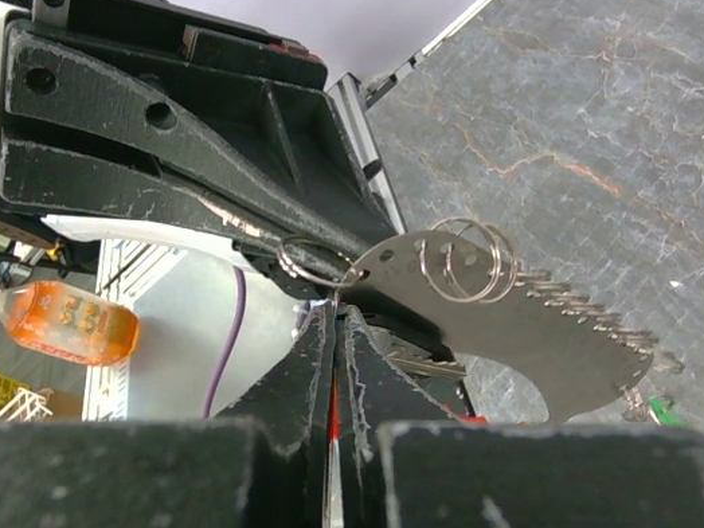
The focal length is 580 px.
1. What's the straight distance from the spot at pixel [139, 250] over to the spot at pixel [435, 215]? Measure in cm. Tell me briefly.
The straight-line distance between the spot at pixel [139, 250] and the spot at pixel [435, 215] is 59.0cm.
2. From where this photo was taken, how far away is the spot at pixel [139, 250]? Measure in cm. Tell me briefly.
The spot at pixel [139, 250] sits 93.9cm from the camera.
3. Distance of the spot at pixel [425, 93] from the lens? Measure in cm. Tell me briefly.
The spot at pixel [425, 93] has a depth from the camera of 60.7cm.
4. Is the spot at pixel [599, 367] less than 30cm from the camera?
Yes.
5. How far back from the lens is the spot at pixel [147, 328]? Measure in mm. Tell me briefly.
The spot at pixel [147, 328] appears at a camera distance of 815mm.
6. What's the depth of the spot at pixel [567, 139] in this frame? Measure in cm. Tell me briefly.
The range from the camera to the spot at pixel [567, 139] is 46.5cm.
